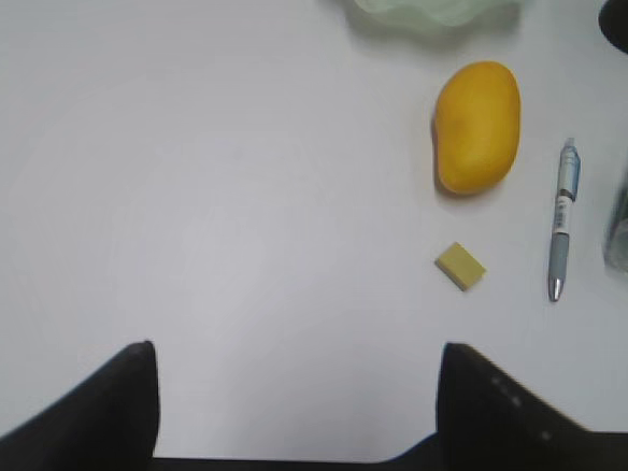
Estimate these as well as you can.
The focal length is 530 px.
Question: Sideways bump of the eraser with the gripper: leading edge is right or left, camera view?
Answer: right

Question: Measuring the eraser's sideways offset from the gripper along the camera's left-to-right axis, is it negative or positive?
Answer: positive

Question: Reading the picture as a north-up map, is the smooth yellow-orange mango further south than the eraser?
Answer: no

